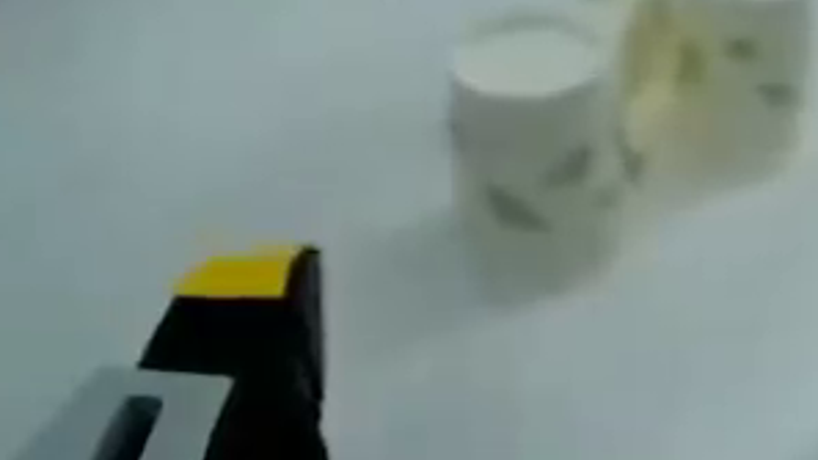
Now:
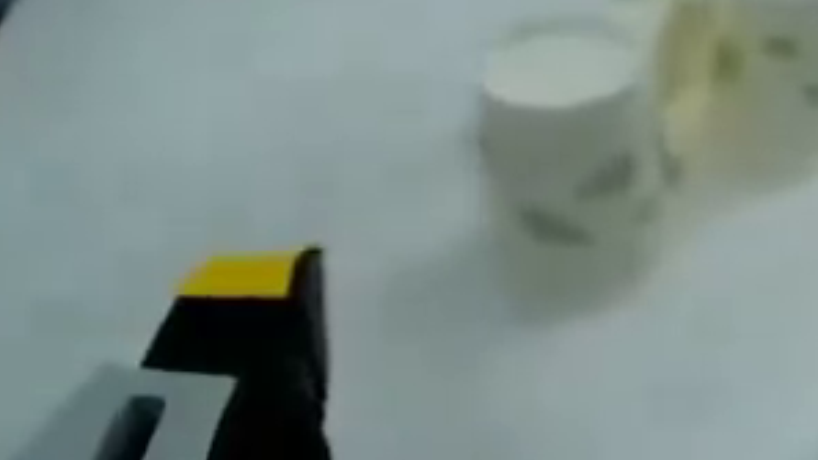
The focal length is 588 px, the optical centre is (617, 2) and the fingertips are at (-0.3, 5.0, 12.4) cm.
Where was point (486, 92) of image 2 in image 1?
[457, 80]
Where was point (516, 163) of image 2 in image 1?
[485, 151]
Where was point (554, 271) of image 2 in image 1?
[524, 257]
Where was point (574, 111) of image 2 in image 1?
[541, 102]
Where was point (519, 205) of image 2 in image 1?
[486, 190]
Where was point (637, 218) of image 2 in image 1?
[598, 204]
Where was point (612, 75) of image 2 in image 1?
[576, 70]
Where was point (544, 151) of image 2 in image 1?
[512, 139]
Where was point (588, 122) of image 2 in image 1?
[552, 113]
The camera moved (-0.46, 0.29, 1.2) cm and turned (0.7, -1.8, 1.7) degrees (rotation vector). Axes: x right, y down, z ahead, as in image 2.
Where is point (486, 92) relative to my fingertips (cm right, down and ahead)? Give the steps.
Same point in image 1: (457, 80)
Lens distortion: small
Without the rotation = (457, 80) rotated by (-0.7, 1.8, -1.7) degrees = (479, 91)
Shift in x = 479 - 486 = -7 px, too small to triangulate
Depth ≈ 16.4 cm
Right of the camera = (x - centre x) * depth / focal length = (486 - 617) * 16.4 / 588 = -3.7 cm
Down from the camera = (y - centre y) * depth / focal length = (92 - 2) * 16.4 / 588 = 2.5 cm
From the fingertips = (right, down, depth) - fingertips = (-3.7, 2.5, 16.4) - (-0.3, 5.0, 12.4) = (-3.4, -2.5, 4.0) cm
Between the fingers? no
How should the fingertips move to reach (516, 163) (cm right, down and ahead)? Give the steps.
Same point in image 1: (485, 151)
Lens distortion: small
Without the rotation = (485, 151) rotated by (-0.7, 1.8, -1.7) degrees = (508, 161)
Shift in x = 508 - 516 = -8 px, too small to triangulate
Depth ≈ 16.4 cm
Right of the camera ≈ -2.9 cm
Down from the camera ≈ 4.7 cm
From the fingertips = (right, down, depth) - fingertips = (-2.9, 4.7, 16.4) - (-0.3, 5.0, 12.4) = (-2.6, -0.3, 4.0) cm
Between the fingers? no
